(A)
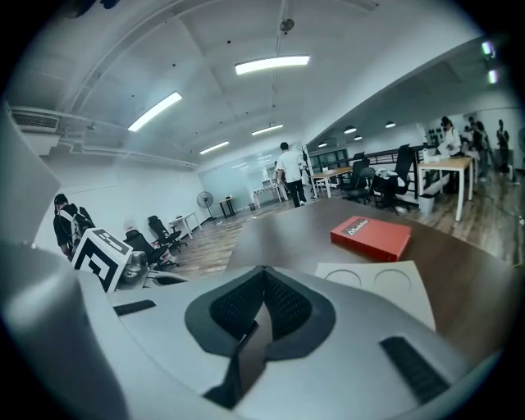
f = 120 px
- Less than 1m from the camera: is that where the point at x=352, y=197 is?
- no
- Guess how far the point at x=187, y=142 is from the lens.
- 4.05m
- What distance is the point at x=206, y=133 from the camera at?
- 4.02m
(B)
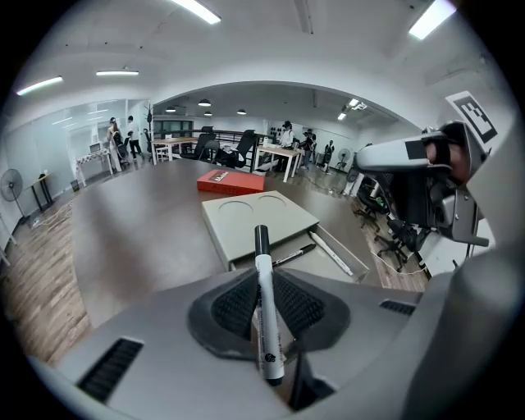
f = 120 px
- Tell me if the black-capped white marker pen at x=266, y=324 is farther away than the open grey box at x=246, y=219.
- no
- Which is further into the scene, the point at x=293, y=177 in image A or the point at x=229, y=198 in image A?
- the point at x=229, y=198 in image A
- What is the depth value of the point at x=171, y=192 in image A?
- 3.48m
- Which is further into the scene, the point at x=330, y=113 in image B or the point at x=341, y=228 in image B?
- the point at x=330, y=113 in image B
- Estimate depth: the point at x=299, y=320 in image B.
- 0.07m
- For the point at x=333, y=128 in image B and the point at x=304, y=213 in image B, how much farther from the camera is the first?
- 4.07m
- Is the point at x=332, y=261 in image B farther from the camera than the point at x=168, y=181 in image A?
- no
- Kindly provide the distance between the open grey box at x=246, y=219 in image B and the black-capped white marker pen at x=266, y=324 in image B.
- 0.19m
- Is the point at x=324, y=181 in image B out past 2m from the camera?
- yes
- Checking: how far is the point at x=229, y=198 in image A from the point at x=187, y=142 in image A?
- 2.83m
